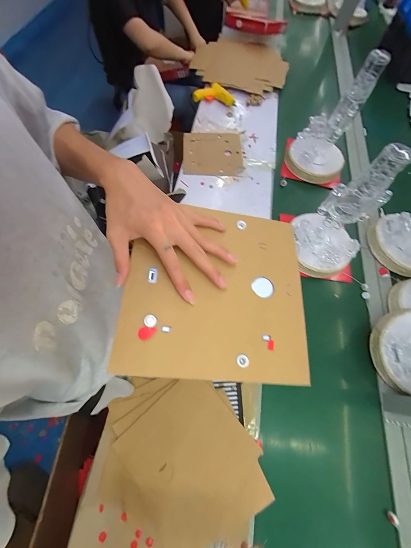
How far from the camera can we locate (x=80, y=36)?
1161 mm

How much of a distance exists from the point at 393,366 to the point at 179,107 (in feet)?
4.781

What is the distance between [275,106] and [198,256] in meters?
1.124

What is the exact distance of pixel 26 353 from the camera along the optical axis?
0.203 m

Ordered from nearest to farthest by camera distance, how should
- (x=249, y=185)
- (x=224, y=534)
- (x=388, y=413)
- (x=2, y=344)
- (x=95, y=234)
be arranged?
(x=2, y=344) < (x=95, y=234) < (x=224, y=534) < (x=388, y=413) < (x=249, y=185)

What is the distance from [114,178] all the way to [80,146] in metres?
0.094

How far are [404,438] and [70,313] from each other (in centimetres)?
76.2

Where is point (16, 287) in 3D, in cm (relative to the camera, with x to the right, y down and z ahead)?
(-15.3, 1.1, 18.2)

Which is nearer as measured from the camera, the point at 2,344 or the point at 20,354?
the point at 2,344

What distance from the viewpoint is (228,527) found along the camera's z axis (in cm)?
43.1

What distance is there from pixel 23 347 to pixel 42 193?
14.3cm

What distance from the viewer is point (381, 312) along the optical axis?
66.0 centimetres

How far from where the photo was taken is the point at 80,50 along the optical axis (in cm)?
119.5

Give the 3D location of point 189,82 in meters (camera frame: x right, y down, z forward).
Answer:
(-0.080, -0.969, 1.136)

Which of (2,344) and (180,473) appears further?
(180,473)

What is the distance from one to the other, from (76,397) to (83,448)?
0.727 meters

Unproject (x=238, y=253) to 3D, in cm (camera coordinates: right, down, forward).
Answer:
(4.3, -2.7, 29.6)

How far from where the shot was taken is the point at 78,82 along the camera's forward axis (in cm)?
128.3

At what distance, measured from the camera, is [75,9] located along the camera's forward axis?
1.102 m

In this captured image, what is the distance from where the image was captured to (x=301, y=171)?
83.5 centimetres

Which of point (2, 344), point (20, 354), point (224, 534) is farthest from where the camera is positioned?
point (224, 534)

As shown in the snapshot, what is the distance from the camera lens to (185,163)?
0.841m

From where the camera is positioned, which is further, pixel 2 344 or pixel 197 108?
pixel 197 108
